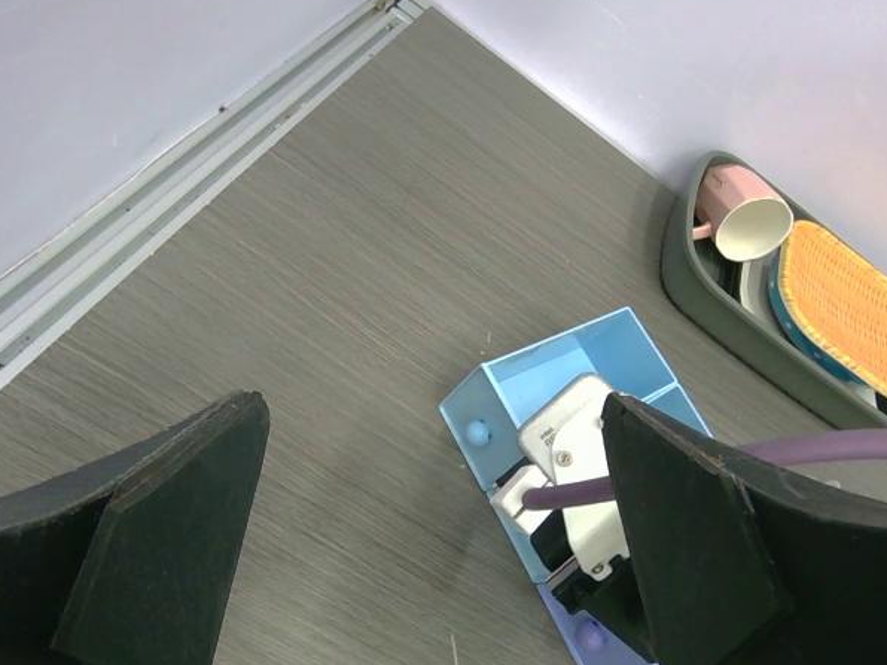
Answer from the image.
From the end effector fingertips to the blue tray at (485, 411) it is 255 mm.
